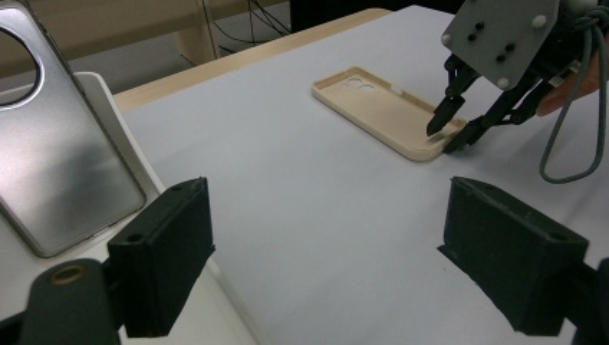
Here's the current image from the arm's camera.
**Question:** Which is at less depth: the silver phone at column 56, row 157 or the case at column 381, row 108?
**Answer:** the silver phone

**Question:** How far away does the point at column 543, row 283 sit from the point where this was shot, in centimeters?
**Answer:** around 6.6 centimeters

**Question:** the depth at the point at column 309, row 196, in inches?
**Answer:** around 10.3 inches

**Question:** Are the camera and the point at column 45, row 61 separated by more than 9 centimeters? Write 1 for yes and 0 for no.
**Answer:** 1

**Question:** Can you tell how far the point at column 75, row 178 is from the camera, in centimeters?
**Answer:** around 22.6 centimeters

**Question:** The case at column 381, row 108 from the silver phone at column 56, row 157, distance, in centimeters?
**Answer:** around 30.1 centimeters

